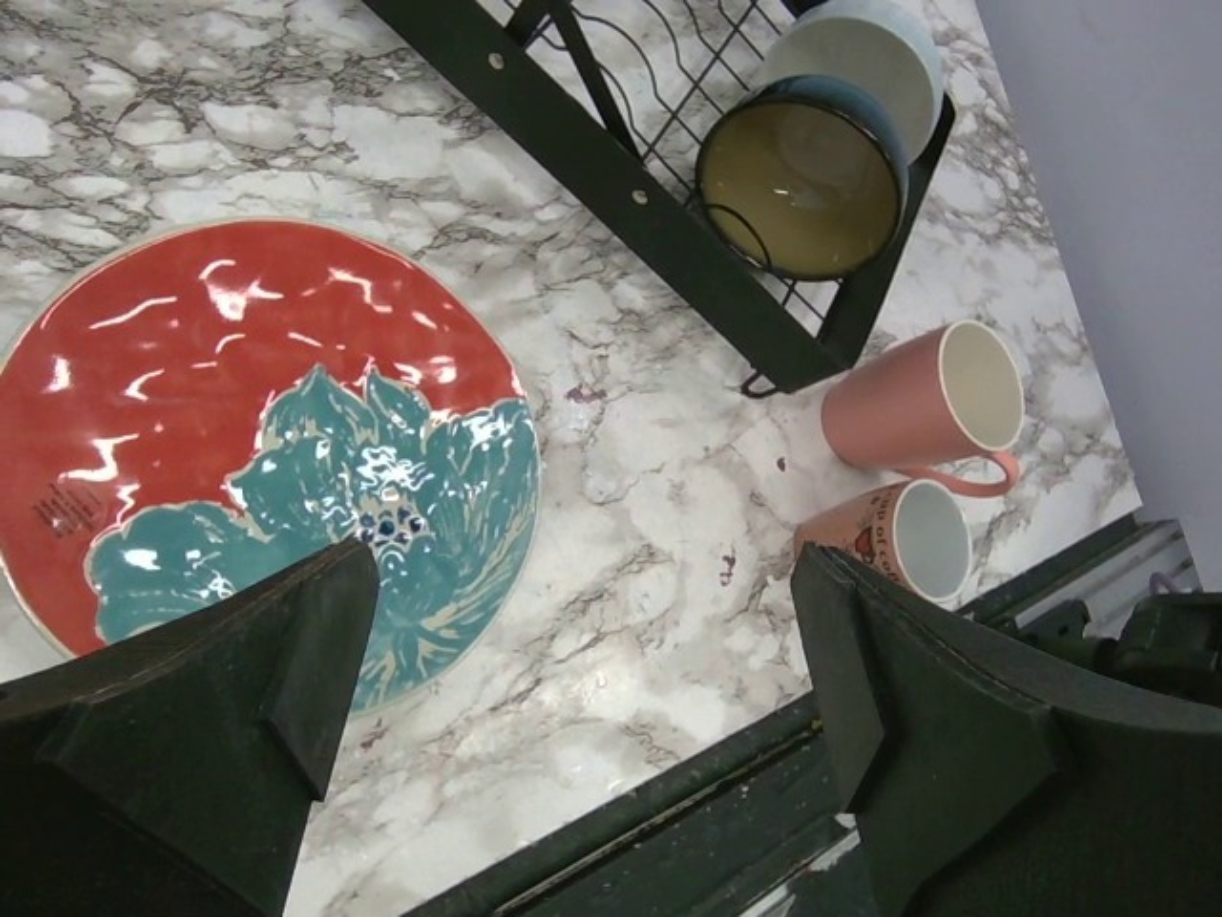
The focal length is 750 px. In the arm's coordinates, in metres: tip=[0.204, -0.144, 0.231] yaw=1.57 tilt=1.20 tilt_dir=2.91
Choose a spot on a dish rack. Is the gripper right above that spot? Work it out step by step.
Dish rack: at (596, 94)
Where the gripper would land: (350, 621)
Error right in the picture ≈ 0.074 m
Error up in the picture ≈ 0.248 m
Picture right, in the arm's axes = (cos(yaw), sin(yaw)) = (cos(1.57), sin(1.57)) = (0.001, 1.000)
Picture up, in the arm's axes = (-sin(yaw), cos(yaw)) = (-1.000, 0.001)
Move = error right × picture right + error up × picture up = 0.074 × (0.001, 1.000) + 0.248 × (-1.000, 0.001) = (-0.248, 0.074) m
New position = tip + move = (0.204, -0.144) + (-0.248, 0.074) = (-0.044, -0.070) m
Length of the move = √((-0.248)² + 0.074²) = 0.259 m
Lined up (within 0.02 m)? 0.259 ≥ 0.02, so no
